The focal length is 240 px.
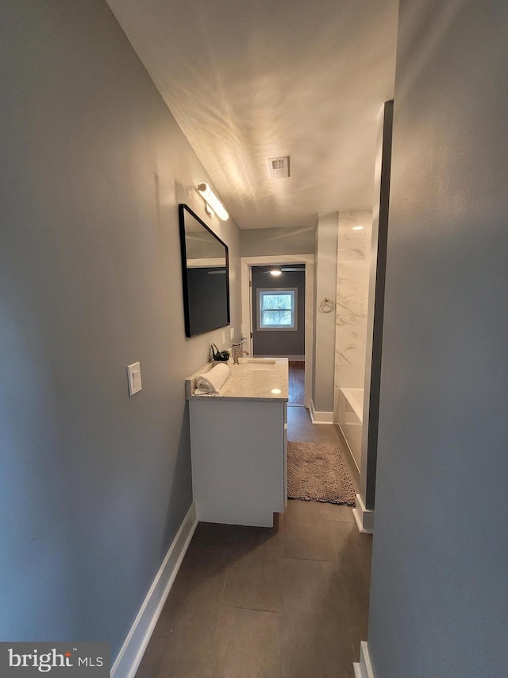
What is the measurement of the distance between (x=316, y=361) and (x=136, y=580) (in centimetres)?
245

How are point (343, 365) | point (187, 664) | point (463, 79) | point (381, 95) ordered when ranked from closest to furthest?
point (463, 79)
point (187, 664)
point (381, 95)
point (343, 365)

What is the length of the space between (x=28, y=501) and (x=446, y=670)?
0.97m

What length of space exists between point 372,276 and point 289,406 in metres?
2.45

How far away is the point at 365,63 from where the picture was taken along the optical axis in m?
1.05

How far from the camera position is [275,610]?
115 centimetres

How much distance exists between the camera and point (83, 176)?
2.41ft

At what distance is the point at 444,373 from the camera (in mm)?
516

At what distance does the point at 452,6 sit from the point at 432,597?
4.15 ft

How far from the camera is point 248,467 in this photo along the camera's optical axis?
59.8 inches

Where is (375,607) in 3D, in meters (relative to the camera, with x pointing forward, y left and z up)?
(0.85, -0.43, -0.95)

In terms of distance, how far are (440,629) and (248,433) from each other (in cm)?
107

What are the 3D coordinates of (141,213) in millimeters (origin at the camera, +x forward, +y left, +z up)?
(1024, 477, 533)

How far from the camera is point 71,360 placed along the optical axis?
698 millimetres

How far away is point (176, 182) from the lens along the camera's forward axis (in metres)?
1.34

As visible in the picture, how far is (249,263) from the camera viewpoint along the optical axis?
10.5 ft

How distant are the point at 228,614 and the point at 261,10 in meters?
2.49

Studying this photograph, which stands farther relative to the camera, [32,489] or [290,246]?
[290,246]

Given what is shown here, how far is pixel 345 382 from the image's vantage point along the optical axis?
2.88 m

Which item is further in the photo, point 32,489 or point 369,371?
point 369,371

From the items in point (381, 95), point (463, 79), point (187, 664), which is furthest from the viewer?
point (381, 95)

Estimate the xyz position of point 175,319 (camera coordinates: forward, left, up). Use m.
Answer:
(1.35, 0.44, 0.11)

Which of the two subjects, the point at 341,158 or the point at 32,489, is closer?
the point at 32,489
